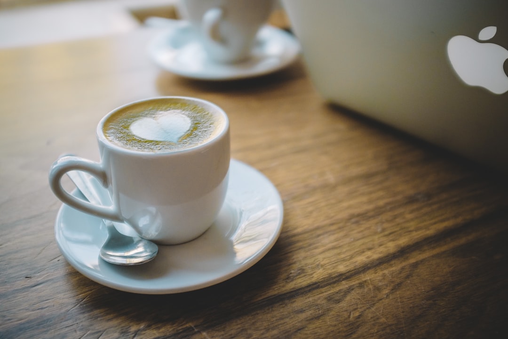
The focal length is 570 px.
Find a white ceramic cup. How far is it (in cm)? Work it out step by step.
Position in the image: (157, 180)
Edge pixels: (52, 188), (227, 177)
Span in pixels = √((227 − 52)² + (188 − 177)²) = 175 px
Physical span ≈ 9.9 cm
Depth = focal length × physical span ÷ span in pixels = 570 × 9.9 ÷ 175 = 32.2 cm
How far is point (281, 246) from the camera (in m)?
0.35
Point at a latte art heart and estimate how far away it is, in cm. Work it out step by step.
Position in the image: (162, 127)
Edge pixels: (130, 129), (191, 124)
Span in pixels = √((191 − 130)² + (129 − 124)²) = 61 px
Physical span ≈ 3.7 cm
Depth = focal length × physical span ÷ span in pixels = 570 × 3.7 ÷ 61 = 34.6 cm
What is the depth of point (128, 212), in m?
0.33
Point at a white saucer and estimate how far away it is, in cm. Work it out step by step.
Position in the image: (191, 257)
Edge pixels: (73, 266), (280, 221)
Span in pixels = √((280 − 73)² + (266 − 221)²) = 212 px
Physical span ≈ 12.3 cm
Depth = focal length × physical span ÷ span in pixels = 570 × 12.3 ÷ 212 = 33.1 cm
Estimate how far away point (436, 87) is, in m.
0.39
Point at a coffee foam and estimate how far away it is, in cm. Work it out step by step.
Position in the image: (161, 126)
Edge pixels: (102, 129), (222, 123)
Span in pixels = √((222 − 102)² + (129 − 123)²) = 120 px
Physical span ≈ 7.2 cm
Depth = focal length × physical span ÷ span in pixels = 570 × 7.2 ÷ 120 = 34.2 cm
